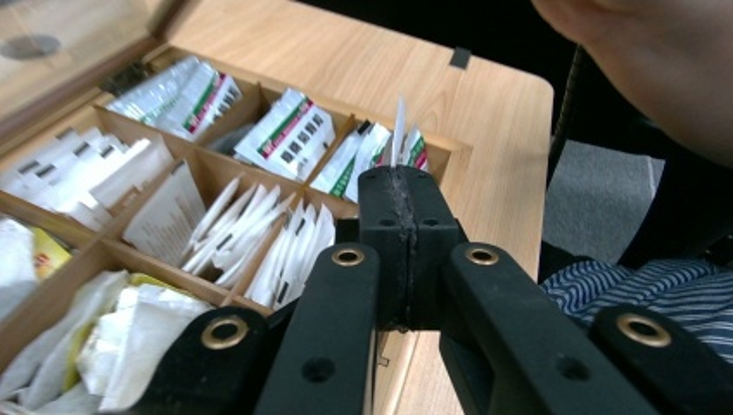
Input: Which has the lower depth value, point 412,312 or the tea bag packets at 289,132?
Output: point 412,312
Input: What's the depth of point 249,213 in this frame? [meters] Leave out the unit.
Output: 0.193
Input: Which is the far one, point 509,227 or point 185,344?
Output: point 509,227
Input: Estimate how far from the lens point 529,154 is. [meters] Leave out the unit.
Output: 0.361
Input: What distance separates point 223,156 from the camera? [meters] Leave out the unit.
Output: 0.208
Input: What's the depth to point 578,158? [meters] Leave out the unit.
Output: 1.388
